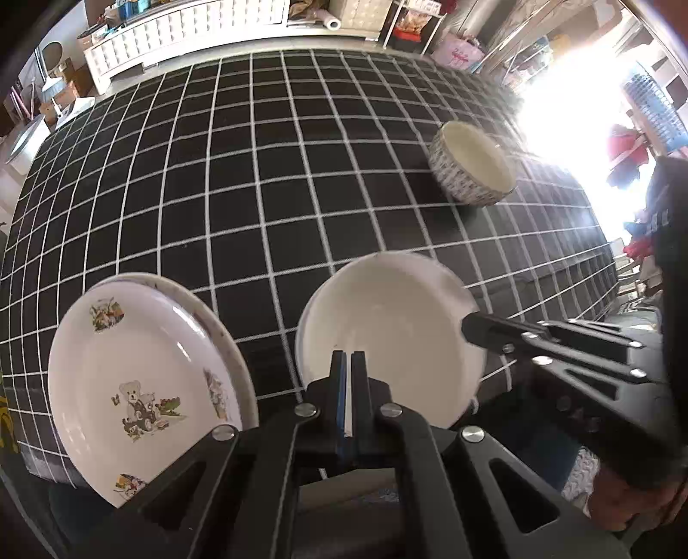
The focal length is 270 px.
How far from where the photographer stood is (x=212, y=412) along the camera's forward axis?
0.15 m

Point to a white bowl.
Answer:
[387, 327]

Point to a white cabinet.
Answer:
(184, 29)

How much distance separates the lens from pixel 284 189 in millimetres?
230

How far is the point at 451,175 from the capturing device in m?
0.21

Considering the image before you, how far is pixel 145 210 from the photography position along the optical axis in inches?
7.63

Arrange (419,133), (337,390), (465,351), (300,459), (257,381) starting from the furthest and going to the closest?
1. (419,133)
2. (257,381)
3. (465,351)
4. (337,390)
5. (300,459)

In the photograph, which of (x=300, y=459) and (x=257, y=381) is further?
(x=257, y=381)

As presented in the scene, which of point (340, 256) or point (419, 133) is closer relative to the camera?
point (340, 256)

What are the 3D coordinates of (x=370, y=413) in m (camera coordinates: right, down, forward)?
(0.007, 0.040, 0.078)

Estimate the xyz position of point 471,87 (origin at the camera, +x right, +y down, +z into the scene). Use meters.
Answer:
(0.259, -0.421, 0.387)

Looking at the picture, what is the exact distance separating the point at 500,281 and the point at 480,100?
0.40 metres

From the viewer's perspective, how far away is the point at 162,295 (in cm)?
14.1

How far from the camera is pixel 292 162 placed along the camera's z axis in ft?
0.79

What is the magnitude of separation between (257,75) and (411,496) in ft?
1.46

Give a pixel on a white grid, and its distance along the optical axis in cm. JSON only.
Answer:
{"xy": [258, 171], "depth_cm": 23.0}

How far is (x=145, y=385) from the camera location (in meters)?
0.14

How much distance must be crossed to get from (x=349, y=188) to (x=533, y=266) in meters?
0.25

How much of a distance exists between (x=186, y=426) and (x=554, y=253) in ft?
1.56

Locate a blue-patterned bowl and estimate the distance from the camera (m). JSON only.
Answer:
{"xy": [472, 164], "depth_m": 0.250}

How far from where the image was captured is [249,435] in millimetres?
66
